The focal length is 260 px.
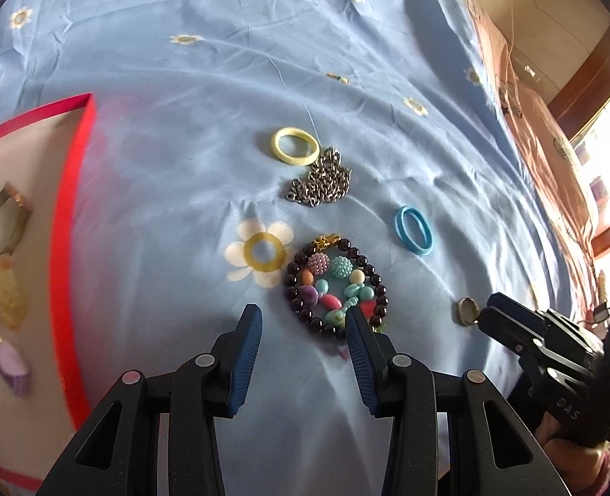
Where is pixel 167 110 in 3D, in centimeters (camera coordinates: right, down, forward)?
(-11.6, -11.6, 17.2)

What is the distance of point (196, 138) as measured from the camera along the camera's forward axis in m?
0.171

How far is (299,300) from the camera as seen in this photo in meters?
0.140

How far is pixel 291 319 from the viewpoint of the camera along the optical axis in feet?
0.441

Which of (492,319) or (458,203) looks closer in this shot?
(492,319)

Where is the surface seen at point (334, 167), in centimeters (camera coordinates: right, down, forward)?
(2.4, -6.5, 19.8)

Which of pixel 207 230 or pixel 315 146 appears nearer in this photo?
pixel 207 230

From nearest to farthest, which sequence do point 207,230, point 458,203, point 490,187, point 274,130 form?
point 207,230, point 274,130, point 458,203, point 490,187

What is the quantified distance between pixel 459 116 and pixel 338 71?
0.294 m

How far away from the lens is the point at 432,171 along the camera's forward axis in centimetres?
24.7

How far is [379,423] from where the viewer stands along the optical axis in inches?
4.44

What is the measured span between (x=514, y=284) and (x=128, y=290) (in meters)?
0.339

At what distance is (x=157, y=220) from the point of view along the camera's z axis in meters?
0.137

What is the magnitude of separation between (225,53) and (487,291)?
0.363 metres

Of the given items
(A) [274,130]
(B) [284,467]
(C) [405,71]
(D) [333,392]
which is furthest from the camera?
(C) [405,71]

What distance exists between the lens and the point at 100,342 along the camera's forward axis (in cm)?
9.5

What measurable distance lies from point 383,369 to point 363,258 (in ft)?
0.316

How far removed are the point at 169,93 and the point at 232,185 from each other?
122mm

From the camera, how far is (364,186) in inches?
7.85

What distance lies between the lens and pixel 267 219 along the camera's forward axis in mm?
162

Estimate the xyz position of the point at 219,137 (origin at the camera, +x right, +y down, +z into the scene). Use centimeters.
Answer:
(-6.5, -8.4, 17.7)

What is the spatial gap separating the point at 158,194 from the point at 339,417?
0.169 metres
